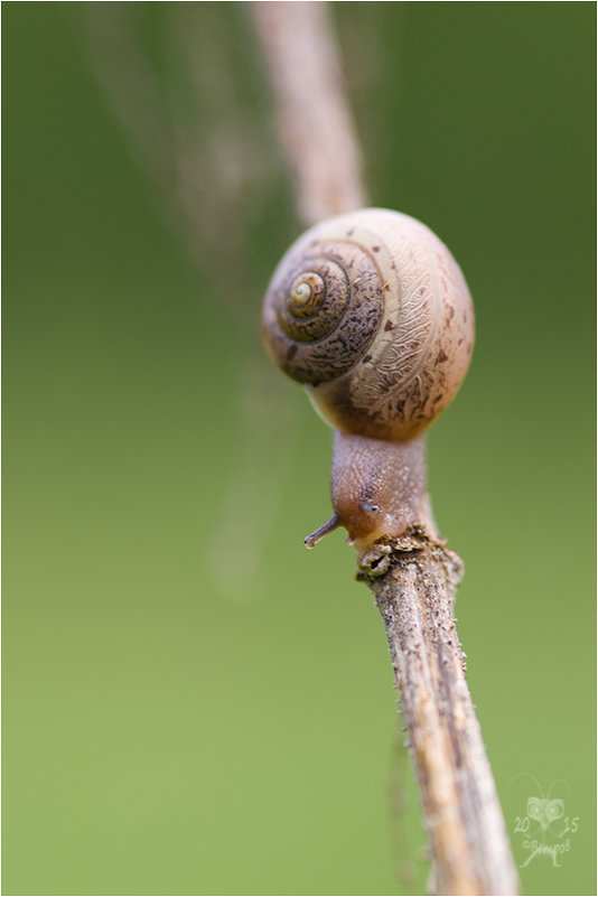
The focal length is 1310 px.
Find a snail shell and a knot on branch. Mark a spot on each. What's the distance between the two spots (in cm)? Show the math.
Snail shell: at (371, 323), depth ≈ 7.5 cm
Knot on branch: at (409, 554), depth ≈ 7.1 cm
Difference across the image ≈ 1.3 cm
Depth difference = 7.5 - 7.1 = 0.4 cm
Distance = √(difference across the image² + depth difference²) = √(1.3² + 0.4²) = 1.4 cm
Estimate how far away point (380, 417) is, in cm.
7.6
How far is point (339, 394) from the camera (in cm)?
7.7
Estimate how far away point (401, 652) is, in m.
0.066
